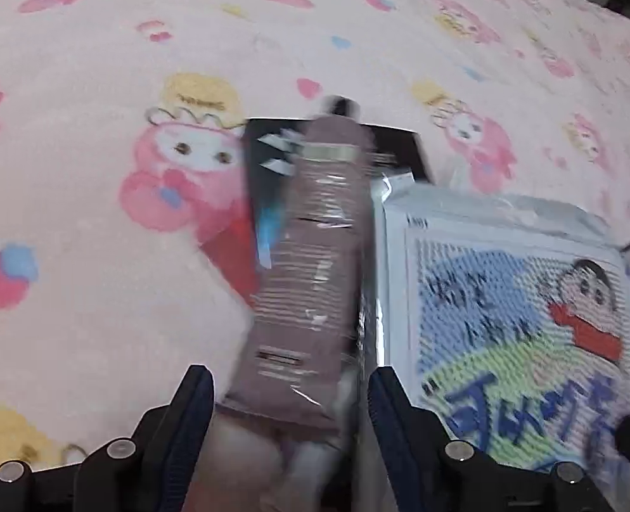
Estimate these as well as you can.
the pink cartoon blanket at (37, 117) depth:
15.7 cm
which farther the black packet or the spot at (358, 500):
The black packet
